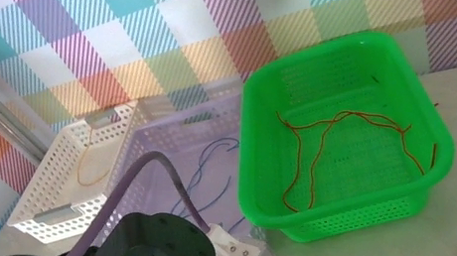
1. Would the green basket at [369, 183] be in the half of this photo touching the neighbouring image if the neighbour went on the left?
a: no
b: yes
a
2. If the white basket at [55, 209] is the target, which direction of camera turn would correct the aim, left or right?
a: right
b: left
b
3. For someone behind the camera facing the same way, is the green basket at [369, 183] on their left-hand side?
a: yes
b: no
b
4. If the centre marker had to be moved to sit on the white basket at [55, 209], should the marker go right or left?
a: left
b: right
a
